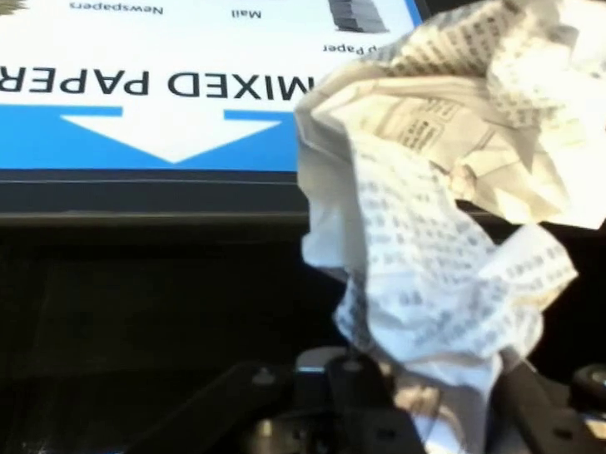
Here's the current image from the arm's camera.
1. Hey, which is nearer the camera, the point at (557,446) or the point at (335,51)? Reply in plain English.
The point at (557,446) is the nearer one.
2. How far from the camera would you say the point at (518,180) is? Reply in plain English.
14.6 cm or so.
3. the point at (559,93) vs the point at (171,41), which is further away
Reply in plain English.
The point at (171,41) is the farther one.
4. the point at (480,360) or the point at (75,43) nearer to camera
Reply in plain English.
Pretty sure it's the point at (480,360).
